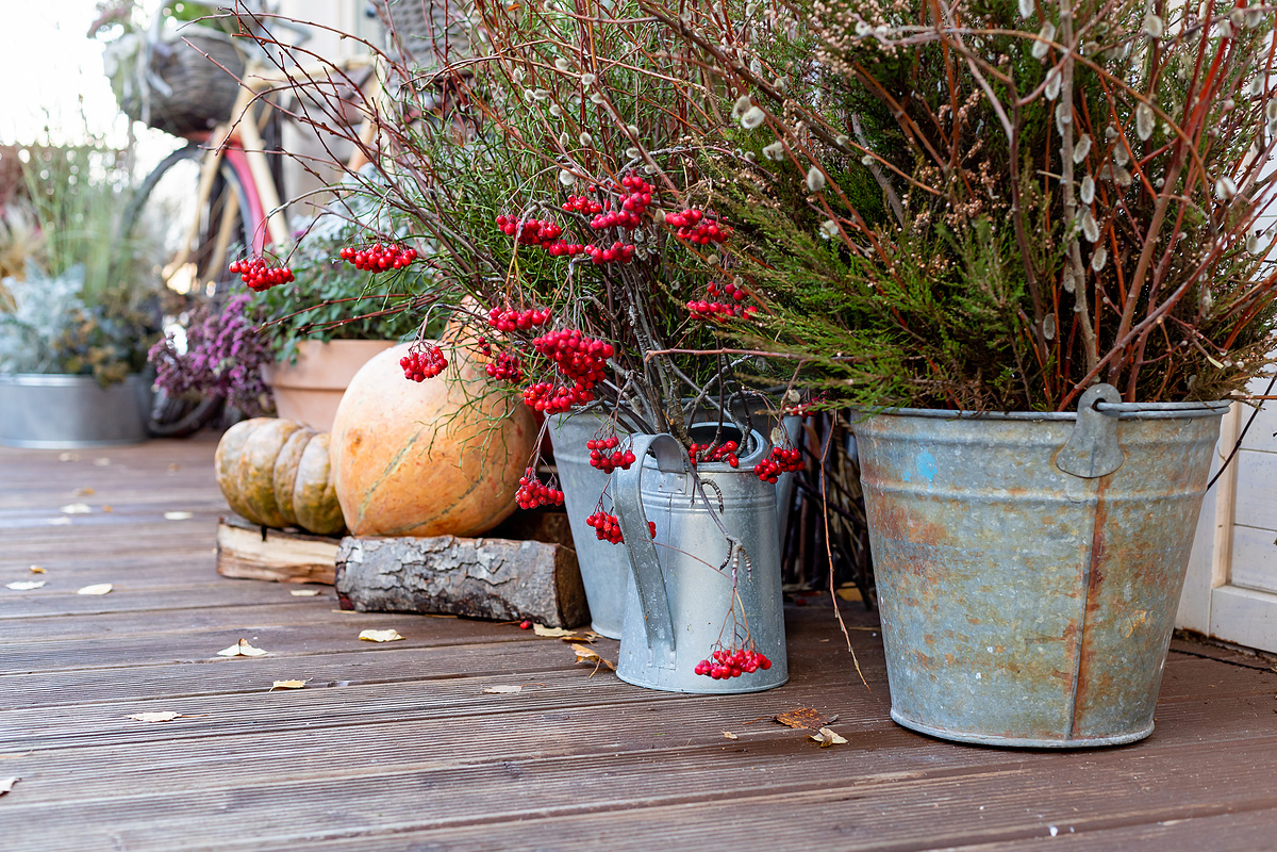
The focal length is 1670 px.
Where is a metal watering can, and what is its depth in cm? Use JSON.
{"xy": [698, 568], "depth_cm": 167.7}
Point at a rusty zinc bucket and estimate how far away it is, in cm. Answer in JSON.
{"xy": [1033, 563], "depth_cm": 149.5}
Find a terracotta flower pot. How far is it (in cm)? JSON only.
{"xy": [319, 378], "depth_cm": 237.6}
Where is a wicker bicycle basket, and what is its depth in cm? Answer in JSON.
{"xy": [183, 84], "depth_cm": 361.4}
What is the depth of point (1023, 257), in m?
1.42
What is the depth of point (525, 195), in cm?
172.6
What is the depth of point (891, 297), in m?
1.46
